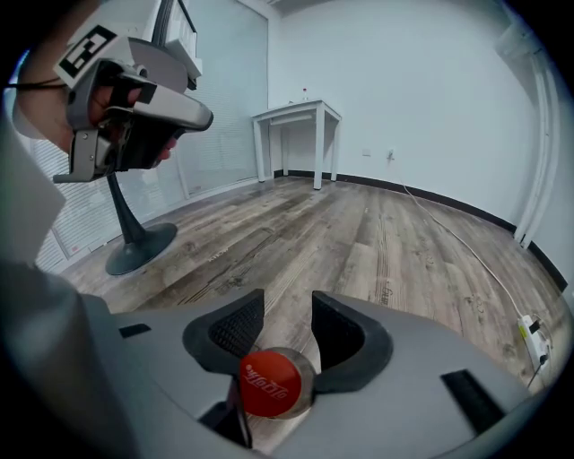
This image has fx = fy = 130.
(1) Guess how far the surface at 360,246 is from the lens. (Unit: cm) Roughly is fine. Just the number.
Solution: 47
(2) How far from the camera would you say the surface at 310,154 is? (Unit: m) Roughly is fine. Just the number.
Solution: 1.62
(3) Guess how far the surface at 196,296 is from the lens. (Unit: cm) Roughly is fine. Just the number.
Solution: 29
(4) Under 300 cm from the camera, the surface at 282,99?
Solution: Yes
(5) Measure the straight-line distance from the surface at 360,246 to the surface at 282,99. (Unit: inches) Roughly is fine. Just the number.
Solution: 74
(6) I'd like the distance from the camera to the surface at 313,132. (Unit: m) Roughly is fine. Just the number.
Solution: 1.46
